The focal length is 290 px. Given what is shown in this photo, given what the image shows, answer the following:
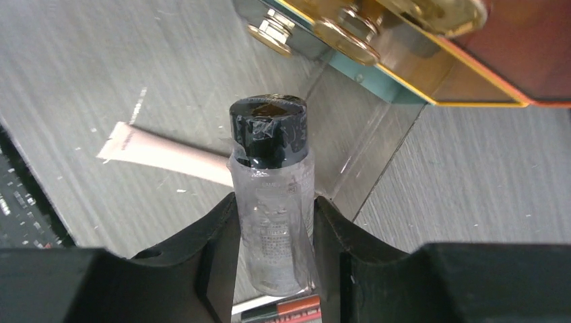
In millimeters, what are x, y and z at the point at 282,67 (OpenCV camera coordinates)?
(1, -87, 259)

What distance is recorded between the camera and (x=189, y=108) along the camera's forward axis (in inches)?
10.26

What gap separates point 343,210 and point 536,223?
0.212m

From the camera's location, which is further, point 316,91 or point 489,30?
point 316,91

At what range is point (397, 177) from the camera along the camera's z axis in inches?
11.30

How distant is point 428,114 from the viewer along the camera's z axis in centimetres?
27.6

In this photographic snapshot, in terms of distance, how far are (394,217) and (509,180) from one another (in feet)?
0.409

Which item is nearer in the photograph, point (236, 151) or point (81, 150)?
point (236, 151)

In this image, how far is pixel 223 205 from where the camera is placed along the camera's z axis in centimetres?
12.4

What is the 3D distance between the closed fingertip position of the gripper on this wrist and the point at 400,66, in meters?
0.116

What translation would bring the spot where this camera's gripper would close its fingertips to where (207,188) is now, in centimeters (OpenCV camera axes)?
(-6.8, 0.4, 12.7)

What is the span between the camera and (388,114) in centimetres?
27.4

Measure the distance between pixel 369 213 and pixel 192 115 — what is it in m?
0.195

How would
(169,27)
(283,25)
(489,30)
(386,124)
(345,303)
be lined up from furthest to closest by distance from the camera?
1. (386,124)
2. (169,27)
3. (283,25)
4. (489,30)
5. (345,303)

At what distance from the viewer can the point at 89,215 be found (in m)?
0.274

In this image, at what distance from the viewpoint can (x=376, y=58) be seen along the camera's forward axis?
0.479 feet

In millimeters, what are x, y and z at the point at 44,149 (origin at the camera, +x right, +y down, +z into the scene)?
(-213, -14, 259)

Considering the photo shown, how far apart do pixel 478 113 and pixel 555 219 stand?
0.492ft

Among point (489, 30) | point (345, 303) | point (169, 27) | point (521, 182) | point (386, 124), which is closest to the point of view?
point (345, 303)

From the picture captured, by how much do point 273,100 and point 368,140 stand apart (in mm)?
176

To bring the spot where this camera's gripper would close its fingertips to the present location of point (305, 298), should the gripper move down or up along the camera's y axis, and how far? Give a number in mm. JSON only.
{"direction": "down", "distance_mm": 120}

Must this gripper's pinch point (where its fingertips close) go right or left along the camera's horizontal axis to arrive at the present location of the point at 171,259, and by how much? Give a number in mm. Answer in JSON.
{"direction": "left", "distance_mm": 22}

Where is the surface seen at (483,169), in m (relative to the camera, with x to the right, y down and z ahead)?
(0.204, 0.004, 0.291)

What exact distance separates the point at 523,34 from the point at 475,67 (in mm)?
29

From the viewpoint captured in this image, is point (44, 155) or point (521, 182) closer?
point (44, 155)

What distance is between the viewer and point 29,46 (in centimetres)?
24.2

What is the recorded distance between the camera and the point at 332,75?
0.263 metres
